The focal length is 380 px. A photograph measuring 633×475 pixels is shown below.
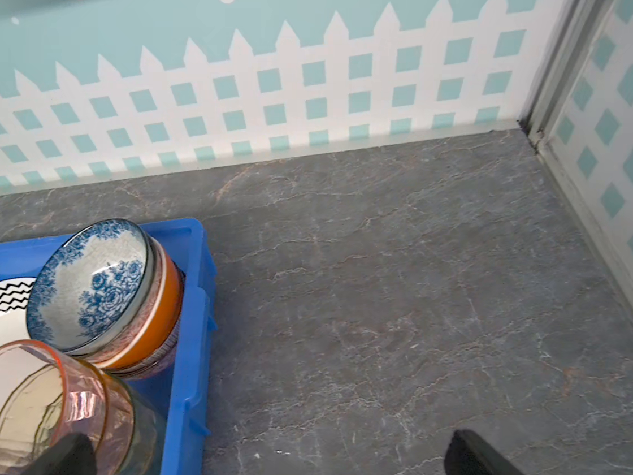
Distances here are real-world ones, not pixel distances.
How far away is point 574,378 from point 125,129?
1.979ft

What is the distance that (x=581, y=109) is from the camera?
1.694ft

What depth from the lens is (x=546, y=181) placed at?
0.488 m

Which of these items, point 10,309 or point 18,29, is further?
point 18,29

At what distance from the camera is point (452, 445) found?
0.094 m

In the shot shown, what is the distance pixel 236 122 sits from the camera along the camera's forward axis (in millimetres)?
552

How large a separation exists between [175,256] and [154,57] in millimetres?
264

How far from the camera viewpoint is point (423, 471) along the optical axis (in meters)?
0.321

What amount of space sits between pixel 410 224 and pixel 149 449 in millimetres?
346

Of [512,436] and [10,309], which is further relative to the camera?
[10,309]

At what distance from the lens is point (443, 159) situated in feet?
1.717

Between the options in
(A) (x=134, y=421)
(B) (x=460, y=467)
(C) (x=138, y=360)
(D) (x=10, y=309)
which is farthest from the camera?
(D) (x=10, y=309)

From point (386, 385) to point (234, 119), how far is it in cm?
39.1

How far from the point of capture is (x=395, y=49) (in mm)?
498

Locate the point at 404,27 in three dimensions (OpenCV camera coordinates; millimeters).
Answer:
(103, -237, 479)

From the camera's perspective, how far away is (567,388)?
354 millimetres

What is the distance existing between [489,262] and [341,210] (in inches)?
6.75

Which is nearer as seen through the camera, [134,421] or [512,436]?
[134,421]

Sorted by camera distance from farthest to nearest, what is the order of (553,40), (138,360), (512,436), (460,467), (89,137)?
1. (89,137)
2. (553,40)
3. (512,436)
4. (138,360)
5. (460,467)

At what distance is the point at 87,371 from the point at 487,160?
0.493 metres

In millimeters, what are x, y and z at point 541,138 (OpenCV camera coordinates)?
(303, -126, 567)

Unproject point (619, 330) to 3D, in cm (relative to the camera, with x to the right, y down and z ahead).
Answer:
(27.0, 7.9, 38.0)

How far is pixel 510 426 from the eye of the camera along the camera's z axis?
0.338 m
